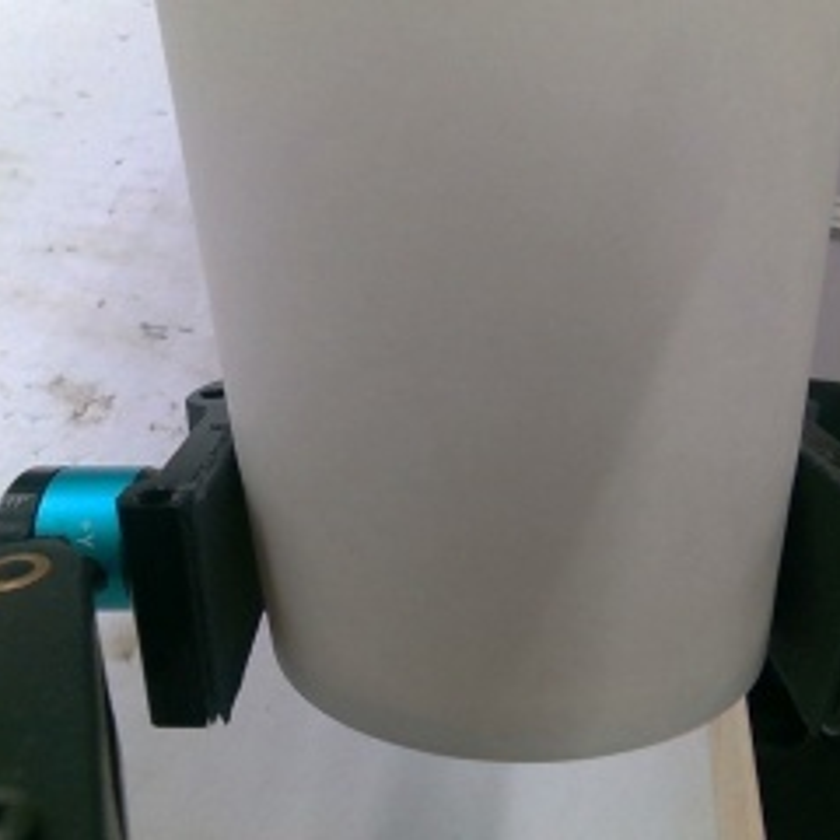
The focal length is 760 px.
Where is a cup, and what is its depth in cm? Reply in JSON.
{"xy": [505, 351], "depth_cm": 5.9}
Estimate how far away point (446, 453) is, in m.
0.063
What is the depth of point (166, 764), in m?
0.167
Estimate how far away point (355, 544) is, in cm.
6.9
